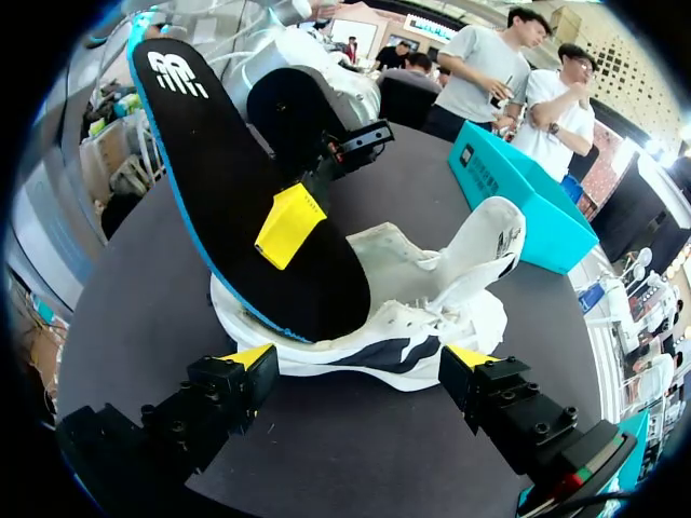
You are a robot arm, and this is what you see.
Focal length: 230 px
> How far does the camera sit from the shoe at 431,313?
Roughly 138 mm.
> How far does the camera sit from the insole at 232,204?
Roughly 91 mm.
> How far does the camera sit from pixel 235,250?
Roughly 90 mm.
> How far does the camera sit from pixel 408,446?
Roughly 162 mm.
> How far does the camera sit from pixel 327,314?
Roughly 141 mm.
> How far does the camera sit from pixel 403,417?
Roughly 180 mm.
